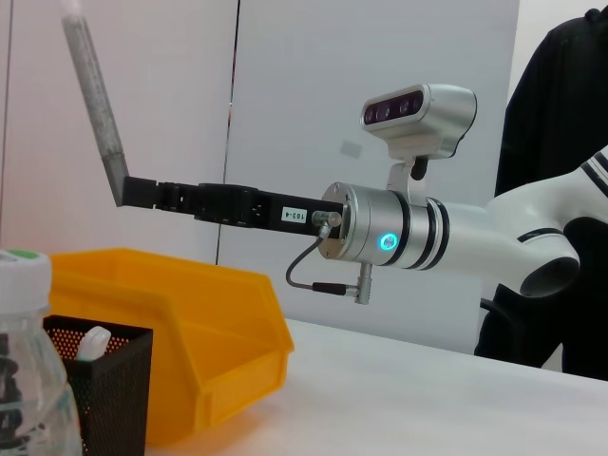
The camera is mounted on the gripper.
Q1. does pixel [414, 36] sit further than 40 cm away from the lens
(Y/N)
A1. Y

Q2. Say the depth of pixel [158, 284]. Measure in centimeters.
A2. 57.3 cm or so.

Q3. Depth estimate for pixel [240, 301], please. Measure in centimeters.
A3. Around 53.8 cm.

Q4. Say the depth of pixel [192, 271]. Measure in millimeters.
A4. It's roughly 558 mm from the lens.

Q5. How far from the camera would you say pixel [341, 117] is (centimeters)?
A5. I'd say 85.3 cm.

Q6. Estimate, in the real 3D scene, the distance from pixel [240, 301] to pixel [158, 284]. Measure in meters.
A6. I'd say 0.093 m.

